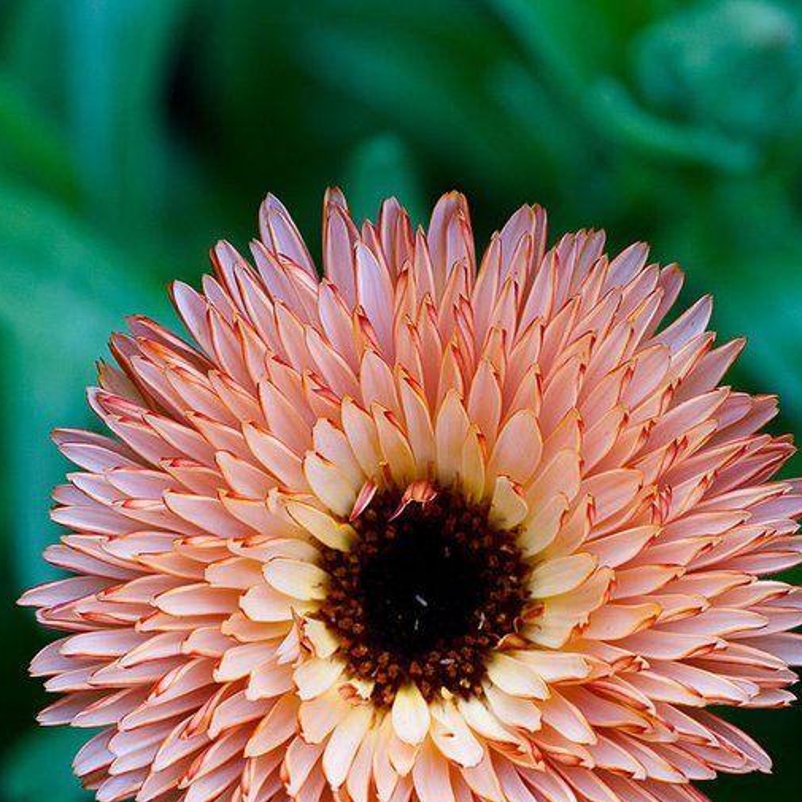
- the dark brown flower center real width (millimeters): 17
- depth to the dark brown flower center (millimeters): 232
